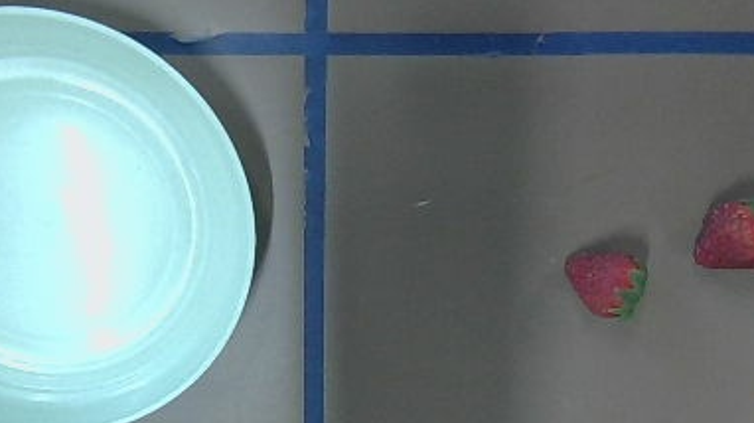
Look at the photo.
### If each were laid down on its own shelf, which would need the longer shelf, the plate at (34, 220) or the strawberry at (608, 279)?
the plate

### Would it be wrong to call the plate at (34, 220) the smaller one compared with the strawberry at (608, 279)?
yes

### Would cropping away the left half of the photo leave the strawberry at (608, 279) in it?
yes

